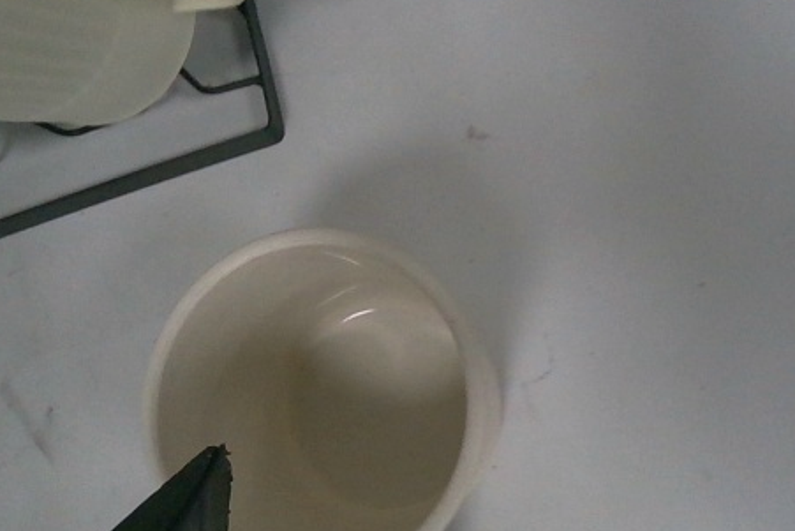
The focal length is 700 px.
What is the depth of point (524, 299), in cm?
25.9
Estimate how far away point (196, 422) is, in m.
0.20
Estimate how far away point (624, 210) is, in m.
0.26
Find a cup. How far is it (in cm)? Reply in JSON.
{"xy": [321, 406], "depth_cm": 26.6}
